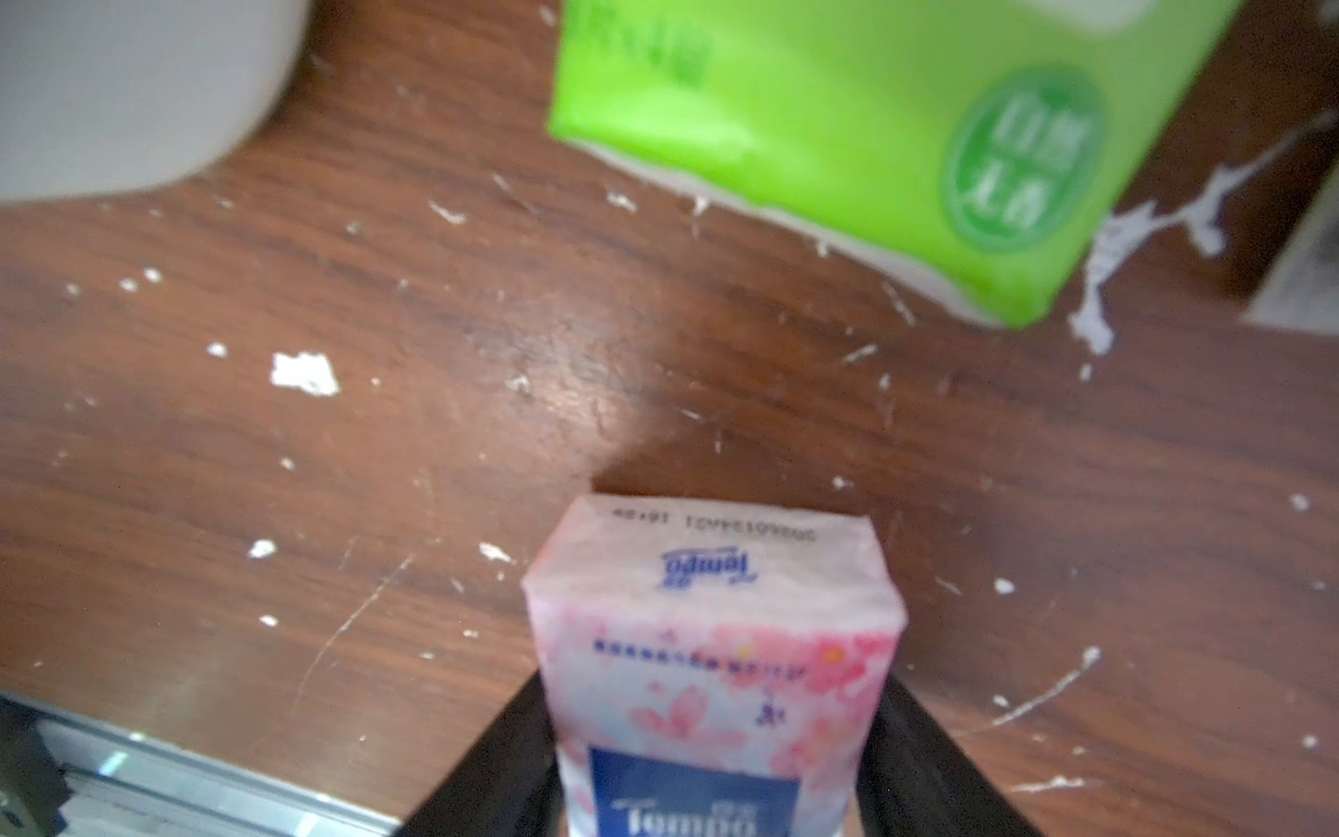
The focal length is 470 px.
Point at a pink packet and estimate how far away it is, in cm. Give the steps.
Location: (713, 632)
Edges: (538, 665), (890, 665)
Span in pixels = 890 - 538 = 352 px
Physical span ~ 5.1 cm
Depth = focal length * physical span / span in pixels = 470 * 5.1 / 352 = 6.8 cm
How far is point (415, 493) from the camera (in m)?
0.094
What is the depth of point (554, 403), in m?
0.084
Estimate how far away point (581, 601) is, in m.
0.065
